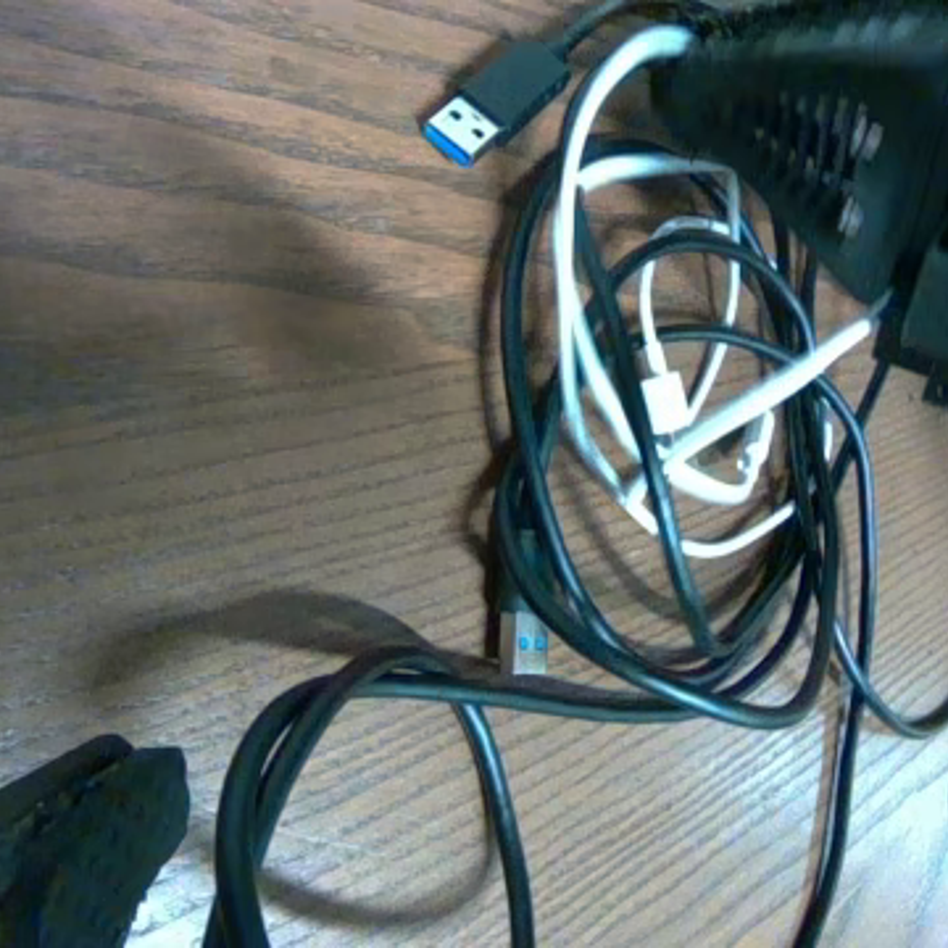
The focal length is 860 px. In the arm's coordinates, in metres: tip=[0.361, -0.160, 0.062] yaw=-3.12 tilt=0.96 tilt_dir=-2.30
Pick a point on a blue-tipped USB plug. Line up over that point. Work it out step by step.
Blue-tipped USB plug: pixel (520, 82)
Spot straight below the gripper: (295, 730)
Offset right in the image ≈ 0.044 m
Offset up in the image ≈ 0.139 m
Image right, in the arm's axes = (cos(yaw), sin(yaw)) = (cos(-3.12), sin(-3.12)) = (-1.000, -0.022)
Image up, in the arm's axes = (-sin(yaw), cos(yaw)) = (0.022, -1.000)
Move = offset right × image right + offset up × image up = 0.044 × (-1.000, -0.022) + 0.139 × (0.022, -1.000) = (-0.041, -0.140) m
Goal = tip + move = (0.361, -0.160) + (-0.041, -0.140) = (0.320, -0.300) m
Length of the move = √((-0.041)² + (-0.140)²) = 0.146 m
Lined up to begin with (within 0.02 m)? 0.146 ≥ 0.02, so no
